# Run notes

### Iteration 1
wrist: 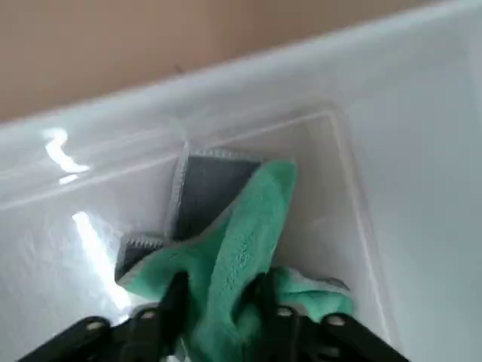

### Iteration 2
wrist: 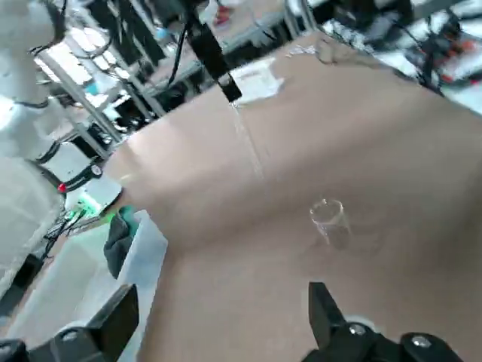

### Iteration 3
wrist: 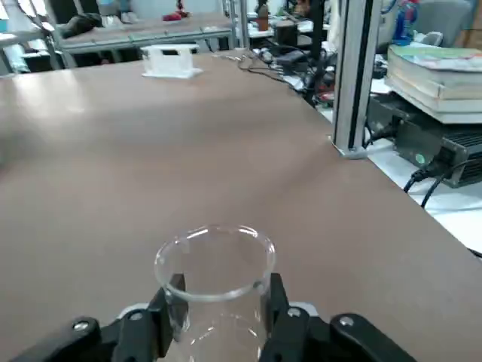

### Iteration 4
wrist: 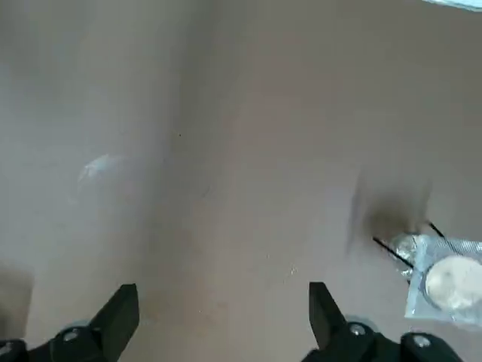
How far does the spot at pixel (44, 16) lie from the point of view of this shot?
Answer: Roughly 50.5cm
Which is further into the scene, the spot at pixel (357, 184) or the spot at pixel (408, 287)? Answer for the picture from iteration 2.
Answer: The spot at pixel (357, 184)
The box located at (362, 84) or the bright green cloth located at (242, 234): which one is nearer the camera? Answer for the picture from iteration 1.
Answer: The bright green cloth
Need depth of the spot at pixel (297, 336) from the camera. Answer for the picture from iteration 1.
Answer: Roughly 9.2cm
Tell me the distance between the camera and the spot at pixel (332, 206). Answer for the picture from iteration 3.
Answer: Roughly 36.7cm
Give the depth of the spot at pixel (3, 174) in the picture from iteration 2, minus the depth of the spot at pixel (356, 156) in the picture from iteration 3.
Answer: 105.4cm
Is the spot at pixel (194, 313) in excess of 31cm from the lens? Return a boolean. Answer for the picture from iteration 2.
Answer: True
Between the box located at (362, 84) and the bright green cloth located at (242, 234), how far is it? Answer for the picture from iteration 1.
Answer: Roughly 12.2cm
